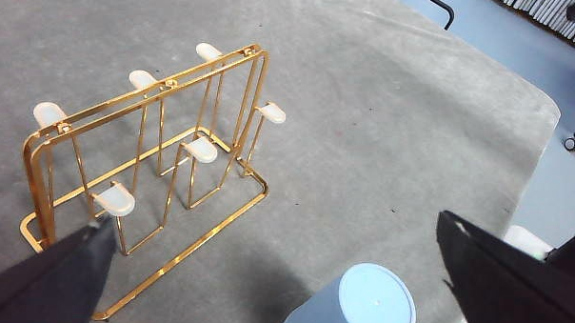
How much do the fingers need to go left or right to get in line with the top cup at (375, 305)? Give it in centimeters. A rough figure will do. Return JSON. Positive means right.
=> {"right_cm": 7}
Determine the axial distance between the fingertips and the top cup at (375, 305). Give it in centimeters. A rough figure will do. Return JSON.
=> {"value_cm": 13}
